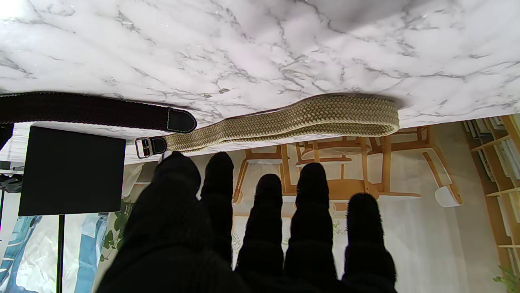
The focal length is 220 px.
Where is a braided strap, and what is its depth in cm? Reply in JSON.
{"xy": [338, 114], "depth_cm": 24.7}
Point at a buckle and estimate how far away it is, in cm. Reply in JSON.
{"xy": [145, 149], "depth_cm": 44.7}
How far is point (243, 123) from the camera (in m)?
0.314
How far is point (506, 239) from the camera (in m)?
0.470
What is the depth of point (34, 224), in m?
2.226
